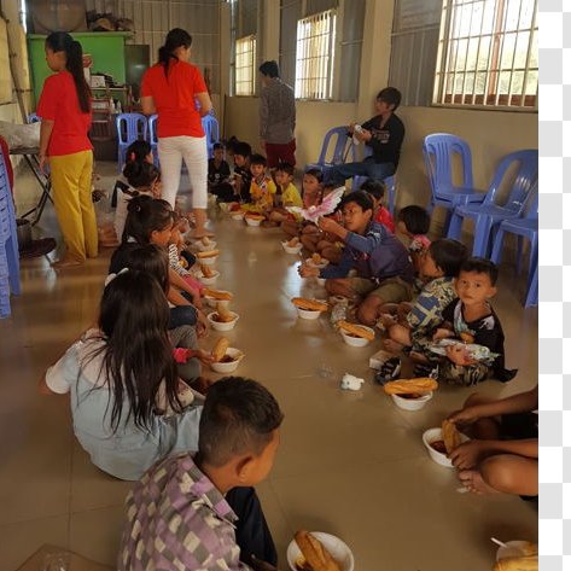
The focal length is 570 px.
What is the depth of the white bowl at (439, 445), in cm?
200.2
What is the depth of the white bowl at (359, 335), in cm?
287.7
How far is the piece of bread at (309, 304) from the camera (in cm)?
322.9
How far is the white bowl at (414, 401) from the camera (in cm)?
228.7
